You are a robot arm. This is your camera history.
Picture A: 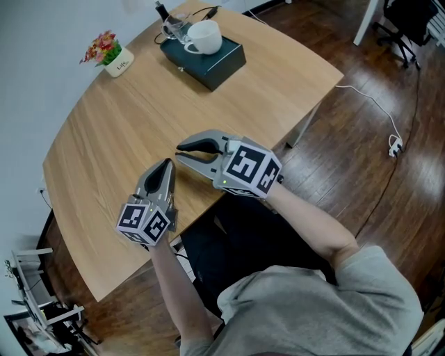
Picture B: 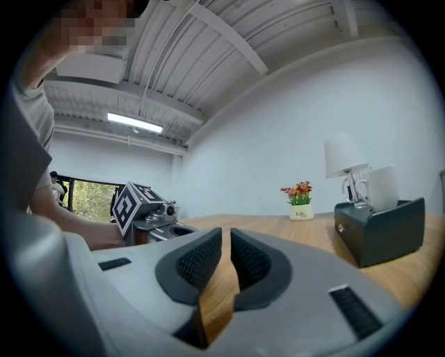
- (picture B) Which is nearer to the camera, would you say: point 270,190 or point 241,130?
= point 270,190
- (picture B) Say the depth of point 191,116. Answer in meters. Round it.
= 2.1
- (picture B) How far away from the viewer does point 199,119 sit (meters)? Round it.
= 2.2
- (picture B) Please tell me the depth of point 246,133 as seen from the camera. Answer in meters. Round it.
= 1.5
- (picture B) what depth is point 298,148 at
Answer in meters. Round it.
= 1.0
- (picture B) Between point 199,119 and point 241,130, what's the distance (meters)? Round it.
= 1.3
